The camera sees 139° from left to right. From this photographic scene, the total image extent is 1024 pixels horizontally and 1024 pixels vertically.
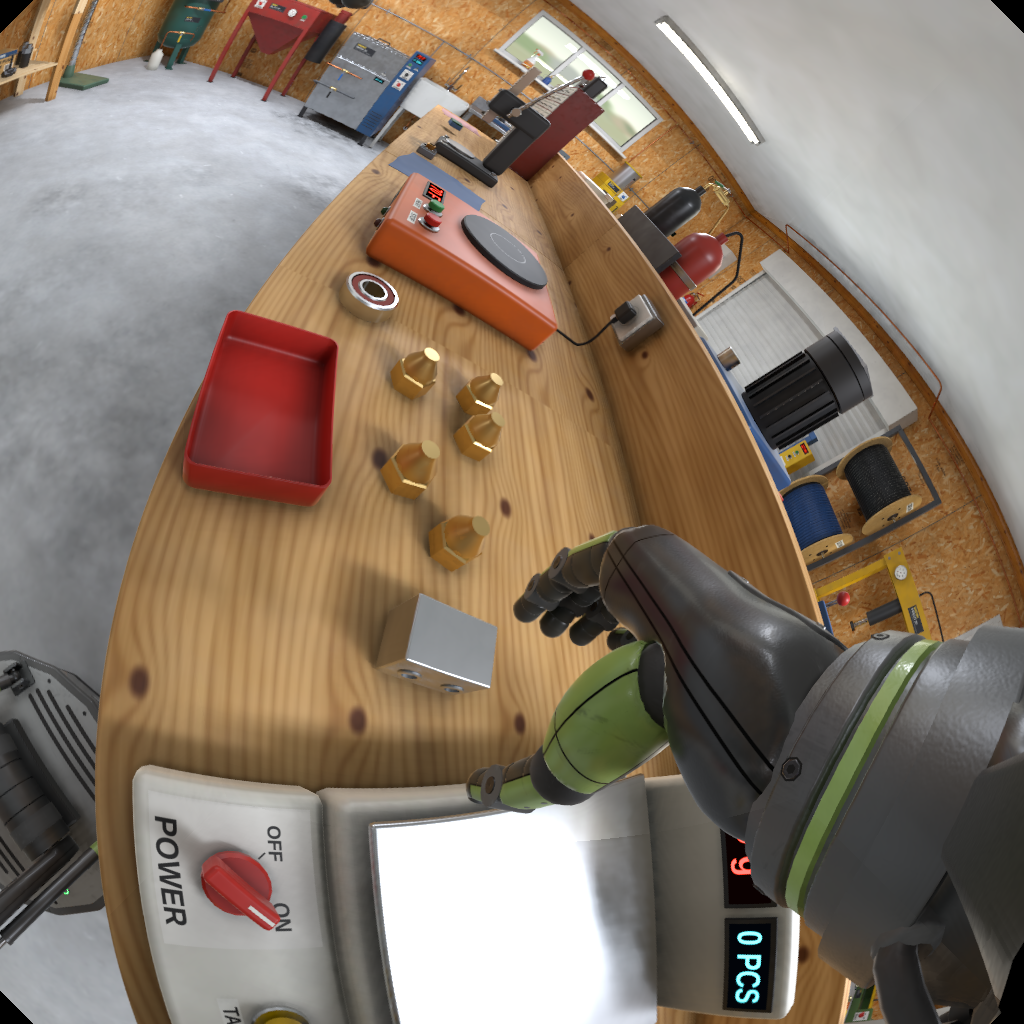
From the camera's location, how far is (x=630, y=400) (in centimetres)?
76.0

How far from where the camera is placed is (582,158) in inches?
136.76

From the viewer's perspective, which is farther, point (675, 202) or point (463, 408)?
point (675, 202)

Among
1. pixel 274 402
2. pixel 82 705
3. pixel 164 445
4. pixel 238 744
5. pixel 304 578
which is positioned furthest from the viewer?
pixel 164 445

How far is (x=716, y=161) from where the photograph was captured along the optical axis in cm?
332.3

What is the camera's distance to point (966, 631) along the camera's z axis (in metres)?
1.572

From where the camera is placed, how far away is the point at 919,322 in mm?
1695

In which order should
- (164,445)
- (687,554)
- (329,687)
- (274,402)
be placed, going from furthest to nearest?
(164,445) > (274,402) > (329,687) > (687,554)

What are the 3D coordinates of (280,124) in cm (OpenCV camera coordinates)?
(-190.8, -319.4, 204.4)

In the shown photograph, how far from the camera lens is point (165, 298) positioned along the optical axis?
105.7cm

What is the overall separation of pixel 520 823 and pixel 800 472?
3669 millimetres

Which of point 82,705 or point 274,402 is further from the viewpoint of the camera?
point 82,705

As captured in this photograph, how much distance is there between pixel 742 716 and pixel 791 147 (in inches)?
140.63

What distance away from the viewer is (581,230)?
109.8 centimetres

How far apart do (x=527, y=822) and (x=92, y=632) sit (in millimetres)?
1099

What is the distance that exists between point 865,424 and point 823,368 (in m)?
3.006

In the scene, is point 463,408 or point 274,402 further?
point 463,408

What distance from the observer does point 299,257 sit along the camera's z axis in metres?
0.402

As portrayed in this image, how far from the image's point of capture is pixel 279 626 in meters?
0.247

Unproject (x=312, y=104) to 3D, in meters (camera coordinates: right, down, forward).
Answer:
(-1.795, -3.667, 2.214)

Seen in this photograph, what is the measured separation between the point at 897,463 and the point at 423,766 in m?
3.697

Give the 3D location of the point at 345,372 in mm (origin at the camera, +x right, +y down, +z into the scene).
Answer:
(-166, -139, 383)

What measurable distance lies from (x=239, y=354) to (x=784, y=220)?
16.892 feet
